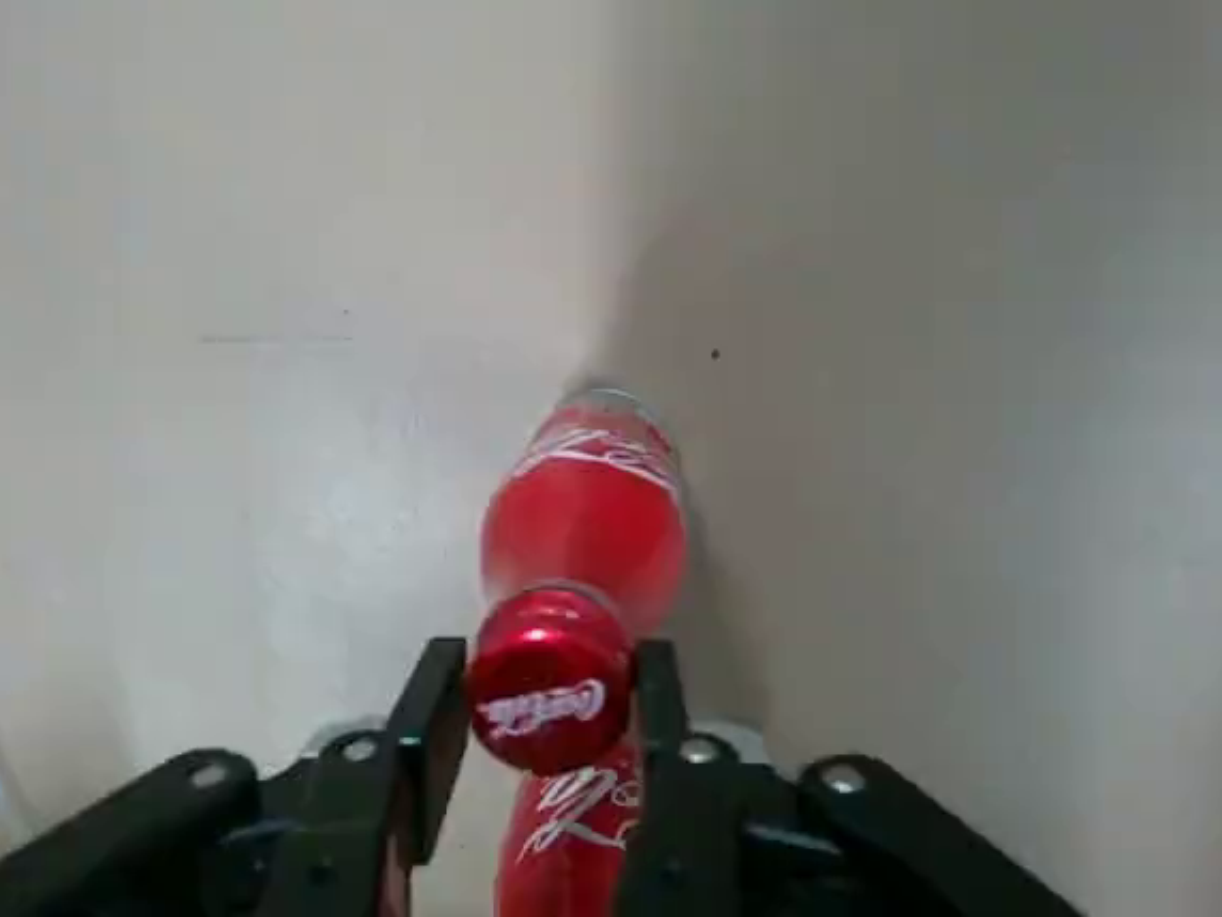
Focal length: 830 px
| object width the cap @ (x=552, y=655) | 27 mm |
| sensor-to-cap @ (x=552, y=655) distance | 132 mm |
